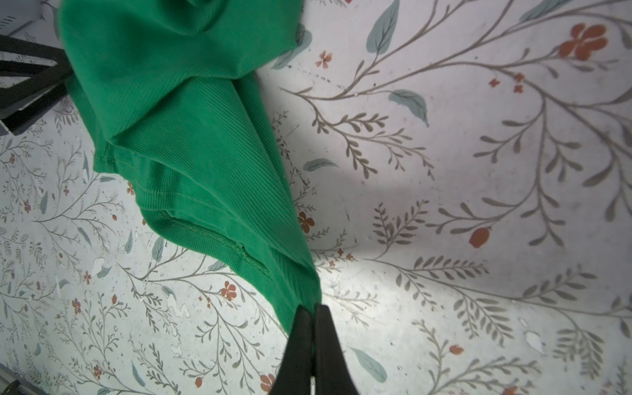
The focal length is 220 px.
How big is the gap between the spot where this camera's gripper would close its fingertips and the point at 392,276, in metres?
0.062

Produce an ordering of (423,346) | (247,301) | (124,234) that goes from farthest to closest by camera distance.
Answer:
(124,234) → (247,301) → (423,346)

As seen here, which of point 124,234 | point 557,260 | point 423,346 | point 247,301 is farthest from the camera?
point 124,234

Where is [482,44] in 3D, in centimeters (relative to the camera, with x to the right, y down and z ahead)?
(8.6, -7.1, 11.3)

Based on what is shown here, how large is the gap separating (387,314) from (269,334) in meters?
0.090

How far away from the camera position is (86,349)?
0.265 metres

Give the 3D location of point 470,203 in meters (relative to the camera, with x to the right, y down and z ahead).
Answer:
(0.084, 0.006, 0.118)

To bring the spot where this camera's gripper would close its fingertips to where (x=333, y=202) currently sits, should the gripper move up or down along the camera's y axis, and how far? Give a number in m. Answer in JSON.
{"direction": "up", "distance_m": 0.044}

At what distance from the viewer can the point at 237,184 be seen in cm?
13.2

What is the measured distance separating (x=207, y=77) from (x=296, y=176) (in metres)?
0.085

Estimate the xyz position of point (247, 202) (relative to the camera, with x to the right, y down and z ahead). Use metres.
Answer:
(-0.039, 0.006, 0.129)

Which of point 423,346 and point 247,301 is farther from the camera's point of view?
point 247,301

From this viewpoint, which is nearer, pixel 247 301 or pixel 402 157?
pixel 402 157

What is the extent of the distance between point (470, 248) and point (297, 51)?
6.11 inches

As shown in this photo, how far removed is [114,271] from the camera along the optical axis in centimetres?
23.9

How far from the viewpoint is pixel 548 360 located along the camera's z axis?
108mm

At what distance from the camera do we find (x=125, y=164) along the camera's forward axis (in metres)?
0.198

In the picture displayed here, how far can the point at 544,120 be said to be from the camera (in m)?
0.106

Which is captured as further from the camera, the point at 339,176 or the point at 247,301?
the point at 247,301

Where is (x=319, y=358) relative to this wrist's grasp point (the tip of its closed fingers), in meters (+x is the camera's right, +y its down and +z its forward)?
(0.002, -0.004, -0.029)

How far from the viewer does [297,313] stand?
0.087m

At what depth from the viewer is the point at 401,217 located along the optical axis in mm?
131

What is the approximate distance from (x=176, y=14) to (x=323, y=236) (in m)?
0.178

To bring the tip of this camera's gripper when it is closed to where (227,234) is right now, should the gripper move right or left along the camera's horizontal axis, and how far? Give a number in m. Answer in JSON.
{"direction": "left", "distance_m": 0.064}

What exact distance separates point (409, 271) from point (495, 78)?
4.17 inches

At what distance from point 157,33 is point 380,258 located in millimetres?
208

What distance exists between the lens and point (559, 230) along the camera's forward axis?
105mm
